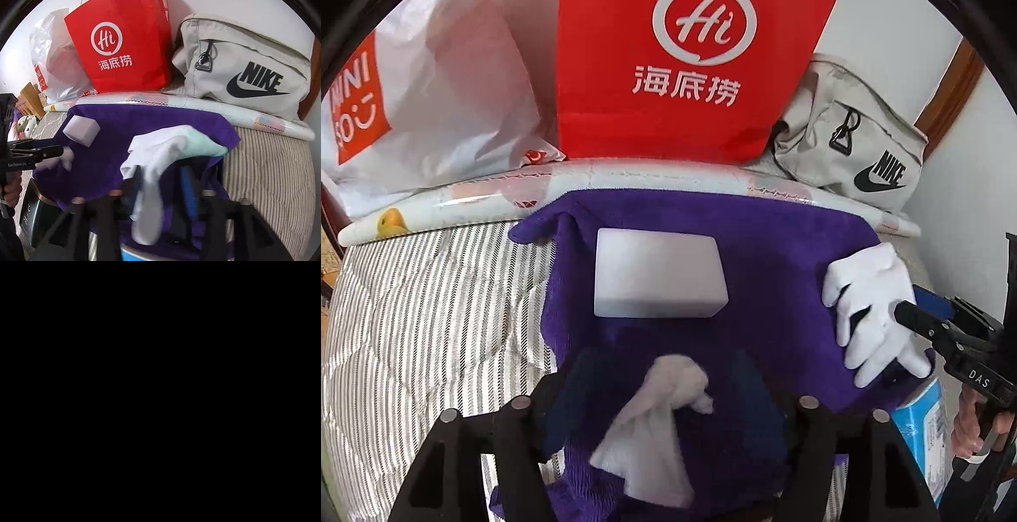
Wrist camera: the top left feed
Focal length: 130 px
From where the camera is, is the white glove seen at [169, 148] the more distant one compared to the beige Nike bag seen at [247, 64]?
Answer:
No.
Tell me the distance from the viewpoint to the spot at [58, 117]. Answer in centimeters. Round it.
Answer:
Along the camera's viewing axis, the spot at [58, 117] is 32 centimeters out.
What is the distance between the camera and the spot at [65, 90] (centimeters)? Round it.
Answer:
The distance between the lens and the spot at [65, 90] is 29 centimeters.
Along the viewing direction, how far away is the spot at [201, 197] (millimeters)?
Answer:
In this image, the depth of the spot at [201, 197] is roughly 71 millimeters.
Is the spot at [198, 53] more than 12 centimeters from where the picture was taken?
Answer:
Yes.
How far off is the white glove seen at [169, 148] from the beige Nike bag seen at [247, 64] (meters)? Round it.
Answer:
The vector from the beige Nike bag seen at [247, 64] to the white glove seen at [169, 148] has a length of 0.20 meters.
